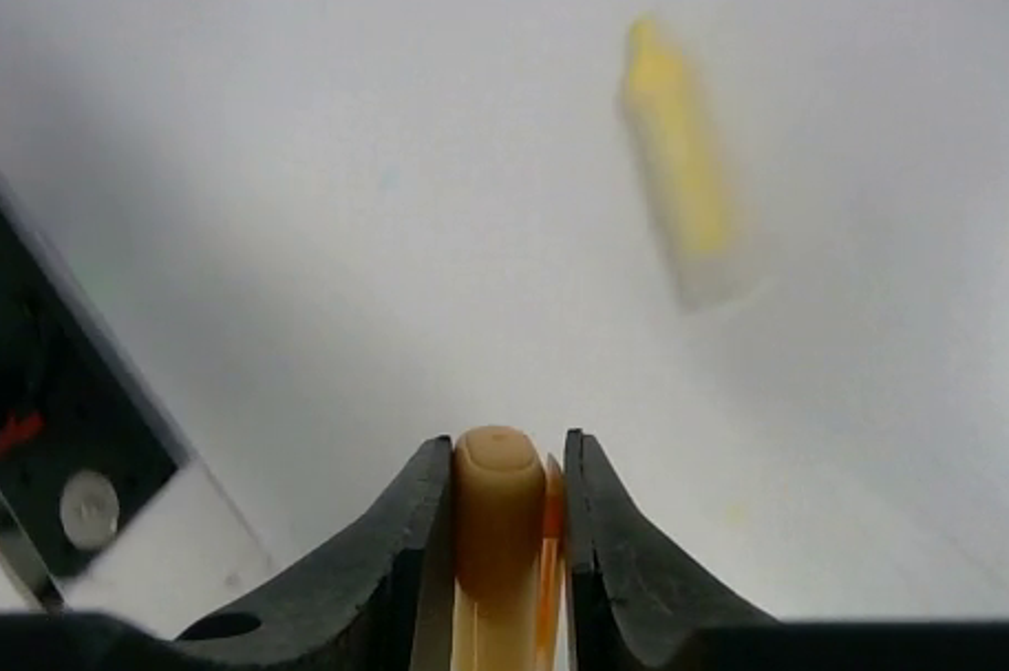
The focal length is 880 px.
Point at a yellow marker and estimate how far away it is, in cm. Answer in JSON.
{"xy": [681, 155], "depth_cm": 29.1}
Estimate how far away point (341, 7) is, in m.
0.347
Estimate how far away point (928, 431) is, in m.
0.262
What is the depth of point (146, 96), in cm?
37.5
